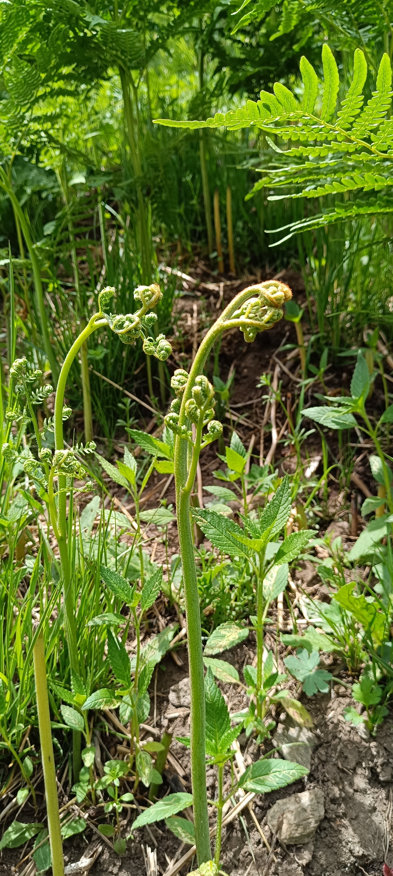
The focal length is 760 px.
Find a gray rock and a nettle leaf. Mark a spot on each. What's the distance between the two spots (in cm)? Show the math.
Gray rock: pixel (298, 816), depth ≈ 59.6 cm
Nettle leaf: pixel (214, 716), depth ≈ 53.6 cm
Gap across the image ≈ 12.1 cm
Depth gap = 59.6 - 53.6 = 6.0 cm
Straight-line distance = sqrt(gap across the image^2 + depth gap^2) = sqrt(12.1^2 + 6.0^2) = 13.5 cm
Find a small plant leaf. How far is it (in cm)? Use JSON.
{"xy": [270, 775], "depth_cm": 53.5}
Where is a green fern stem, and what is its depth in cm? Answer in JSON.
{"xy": [191, 577], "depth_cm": 47.6}
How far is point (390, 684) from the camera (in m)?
0.655
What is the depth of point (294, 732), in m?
0.656
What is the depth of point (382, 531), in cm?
76.0
